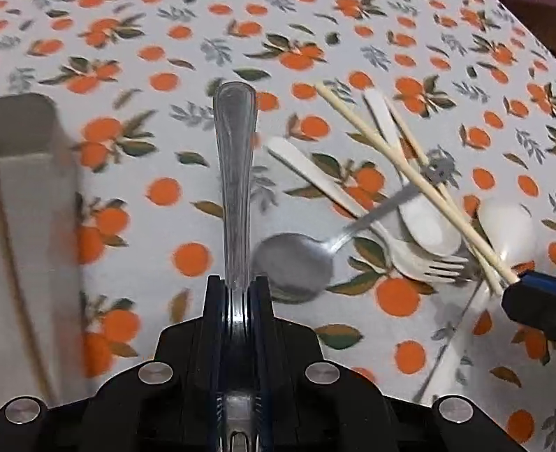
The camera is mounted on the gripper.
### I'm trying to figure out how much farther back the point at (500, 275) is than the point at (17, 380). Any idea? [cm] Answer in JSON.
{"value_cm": 5.1}

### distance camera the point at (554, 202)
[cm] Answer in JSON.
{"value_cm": 29.6}

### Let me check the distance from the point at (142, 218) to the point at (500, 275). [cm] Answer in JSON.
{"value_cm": 21.6}

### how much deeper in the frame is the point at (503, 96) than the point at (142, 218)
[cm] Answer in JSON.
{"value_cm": 11.3}

